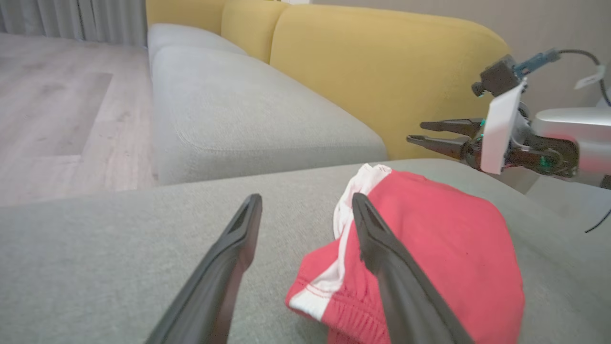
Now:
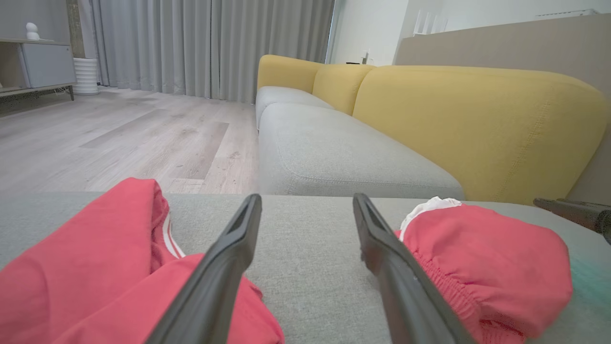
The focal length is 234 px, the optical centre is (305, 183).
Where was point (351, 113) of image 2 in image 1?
[268, 61]
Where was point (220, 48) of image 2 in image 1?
out of view
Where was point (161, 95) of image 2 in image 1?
[6, 37]
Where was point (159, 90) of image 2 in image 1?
[3, 29]
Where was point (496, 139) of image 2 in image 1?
[416, 92]
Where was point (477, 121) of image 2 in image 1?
[398, 72]
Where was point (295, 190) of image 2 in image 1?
[199, 169]
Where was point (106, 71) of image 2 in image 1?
out of view
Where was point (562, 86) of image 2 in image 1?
[478, 36]
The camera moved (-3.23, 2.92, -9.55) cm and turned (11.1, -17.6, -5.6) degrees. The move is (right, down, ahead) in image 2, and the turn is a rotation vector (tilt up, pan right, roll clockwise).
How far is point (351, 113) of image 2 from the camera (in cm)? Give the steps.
Match in image 1: (268, 61)
Lens distortion: small
Corrected for the turn = (268, 61) rotated by (-11.1, 17.6, 5.6) degrees = (350, 114)
Shift in x = 350 - 351 = -1 px, too small to triangulate
Depth ≈ 161.0 cm
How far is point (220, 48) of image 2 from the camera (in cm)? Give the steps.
Match in image 1: out of view, so can't triangulate
Depth ≈ 299.3 cm
